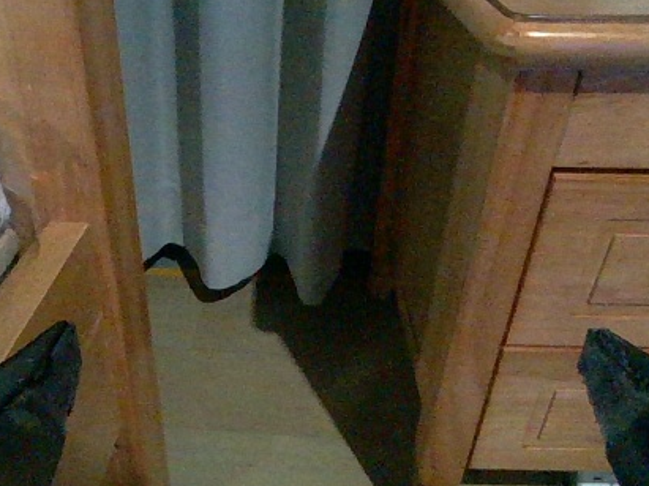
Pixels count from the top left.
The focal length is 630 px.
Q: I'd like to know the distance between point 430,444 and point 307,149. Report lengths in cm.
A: Approximately 37.9 cm.
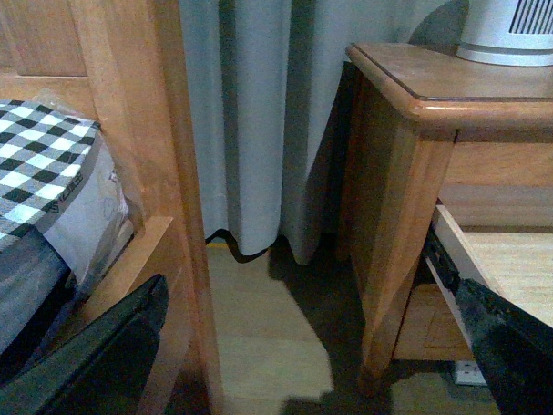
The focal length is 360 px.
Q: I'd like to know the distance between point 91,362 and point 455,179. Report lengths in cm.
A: Approximately 38.2 cm.
